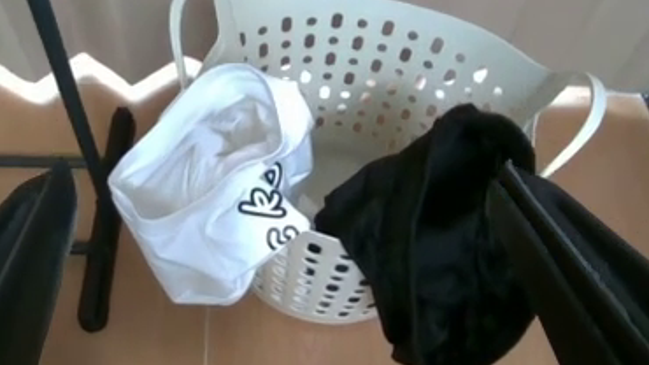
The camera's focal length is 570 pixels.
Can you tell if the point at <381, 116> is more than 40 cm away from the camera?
Yes.

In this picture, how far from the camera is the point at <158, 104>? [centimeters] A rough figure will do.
It's 104 cm away.

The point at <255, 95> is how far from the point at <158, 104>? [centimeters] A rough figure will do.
Straight line: 51 cm.

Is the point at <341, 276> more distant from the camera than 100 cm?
No.

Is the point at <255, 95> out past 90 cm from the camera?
No.

